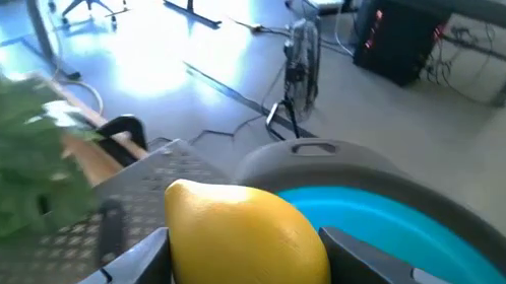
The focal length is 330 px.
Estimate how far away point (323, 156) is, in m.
0.209
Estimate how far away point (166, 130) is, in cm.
187.7
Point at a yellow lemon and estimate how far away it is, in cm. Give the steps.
Position in the image: (248, 253)
Edges: (173, 264), (328, 264)
Span in the image = 328 - 173 = 155 px
True span ≈ 4.3 cm
Distance = focal length · true span / span in the image = 330 · 4.3 / 155 = 9.2 cm
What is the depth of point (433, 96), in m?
2.225
